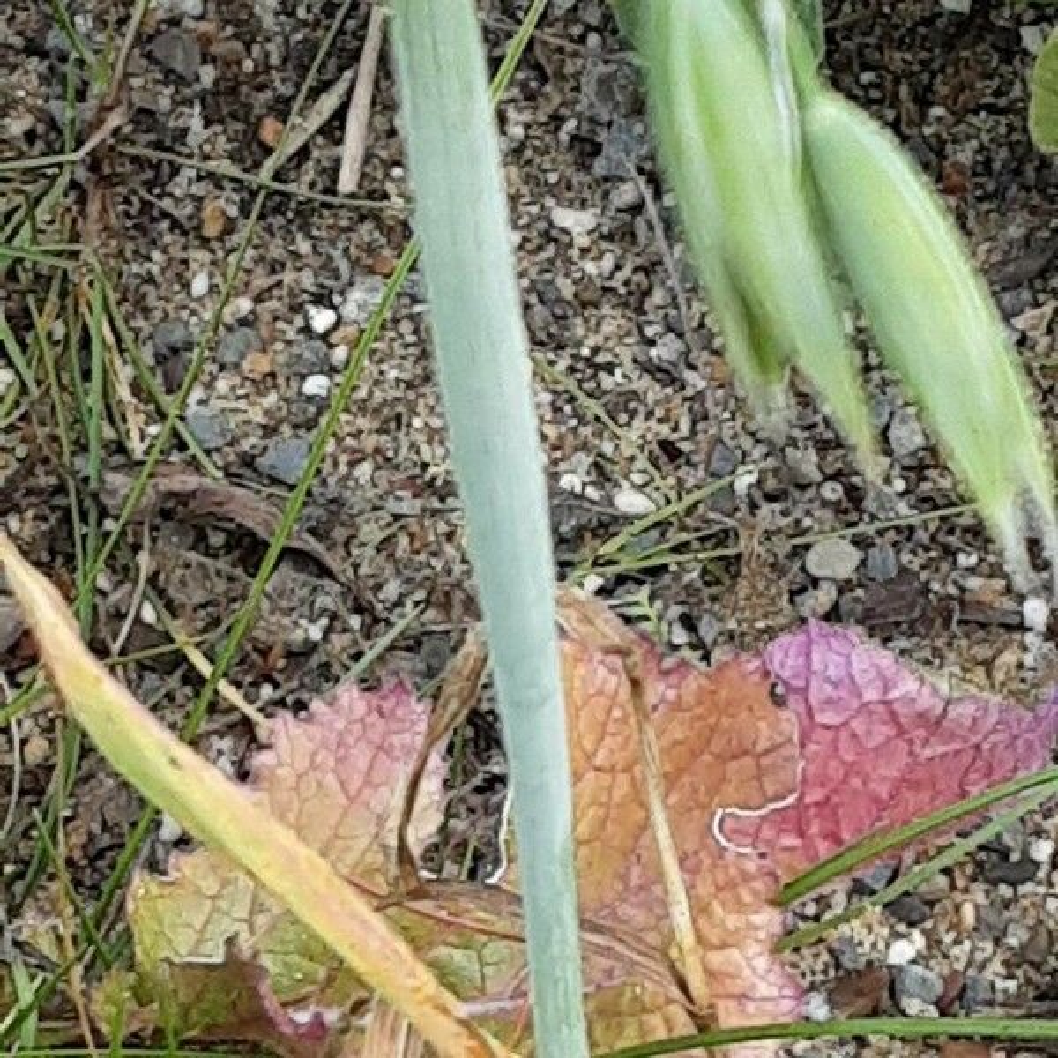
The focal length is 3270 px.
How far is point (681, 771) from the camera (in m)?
0.187
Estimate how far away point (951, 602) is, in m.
0.246
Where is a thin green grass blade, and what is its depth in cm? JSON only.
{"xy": [917, 871], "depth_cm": 20.6}
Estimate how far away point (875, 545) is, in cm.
24.7
